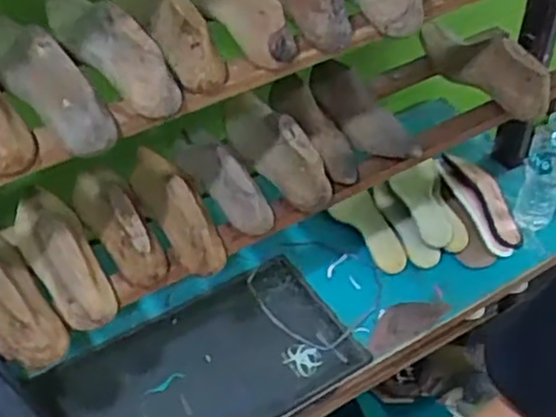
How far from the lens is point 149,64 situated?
684mm

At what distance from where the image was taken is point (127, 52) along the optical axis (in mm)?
698

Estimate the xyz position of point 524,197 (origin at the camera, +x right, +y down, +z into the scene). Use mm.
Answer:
(418, -19, 1210)

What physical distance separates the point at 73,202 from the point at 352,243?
486 mm

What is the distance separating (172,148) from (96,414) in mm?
388

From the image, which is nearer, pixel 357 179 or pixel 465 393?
pixel 357 179

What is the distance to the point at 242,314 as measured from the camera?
3.706 ft

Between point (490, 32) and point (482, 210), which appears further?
point (482, 210)

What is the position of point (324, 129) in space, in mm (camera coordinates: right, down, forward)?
(66, -113, 1029)

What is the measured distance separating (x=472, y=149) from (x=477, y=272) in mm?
235

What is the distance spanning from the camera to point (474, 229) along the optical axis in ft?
3.97

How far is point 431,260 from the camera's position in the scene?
1.18 m

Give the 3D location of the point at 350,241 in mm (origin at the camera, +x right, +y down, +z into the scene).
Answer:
(124, 58, 1236)

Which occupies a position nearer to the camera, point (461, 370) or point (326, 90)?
point (326, 90)

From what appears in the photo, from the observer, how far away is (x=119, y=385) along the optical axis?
1.04m

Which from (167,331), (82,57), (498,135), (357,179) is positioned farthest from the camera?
(498,135)

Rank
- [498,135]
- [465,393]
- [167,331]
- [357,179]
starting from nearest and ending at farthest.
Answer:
[357,179], [167,331], [498,135], [465,393]

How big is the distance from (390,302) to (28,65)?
67.9cm

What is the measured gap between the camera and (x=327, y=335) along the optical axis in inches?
43.02

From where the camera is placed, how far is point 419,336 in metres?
1.11

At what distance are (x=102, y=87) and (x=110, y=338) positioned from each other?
1.613ft

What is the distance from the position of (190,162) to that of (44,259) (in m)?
0.25

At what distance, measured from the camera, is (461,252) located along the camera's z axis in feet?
3.91
